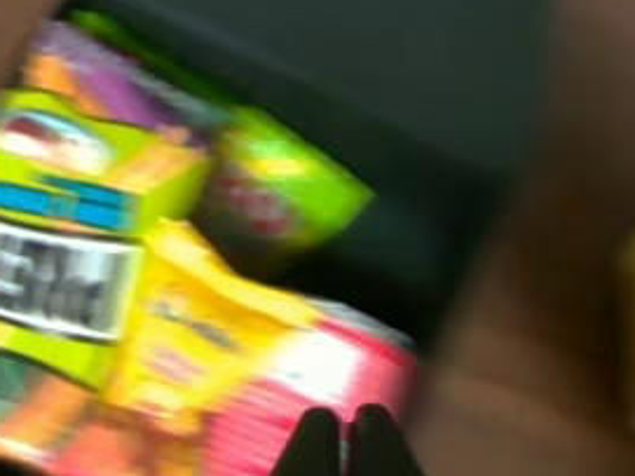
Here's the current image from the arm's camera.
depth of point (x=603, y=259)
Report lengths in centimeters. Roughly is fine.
39 cm
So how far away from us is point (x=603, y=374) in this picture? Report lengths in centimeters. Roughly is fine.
37 cm
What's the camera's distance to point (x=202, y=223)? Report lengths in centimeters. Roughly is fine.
33 cm
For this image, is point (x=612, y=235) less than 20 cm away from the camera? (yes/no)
no
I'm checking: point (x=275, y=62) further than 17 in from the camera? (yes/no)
no
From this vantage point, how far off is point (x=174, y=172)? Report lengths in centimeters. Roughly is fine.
29 cm
